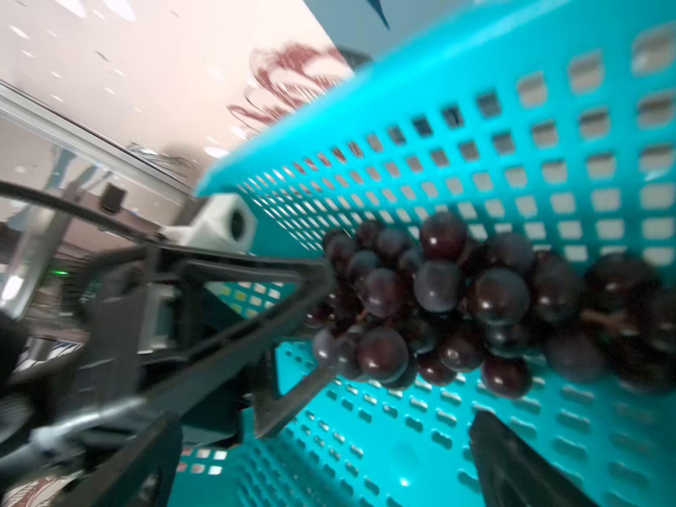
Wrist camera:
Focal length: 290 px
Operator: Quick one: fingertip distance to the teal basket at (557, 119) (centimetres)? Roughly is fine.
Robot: From the end effector fingertips to the teal basket at (557, 119) it is 11 cm.
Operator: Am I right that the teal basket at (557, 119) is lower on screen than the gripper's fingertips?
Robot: No.
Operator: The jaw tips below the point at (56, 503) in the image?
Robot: No.
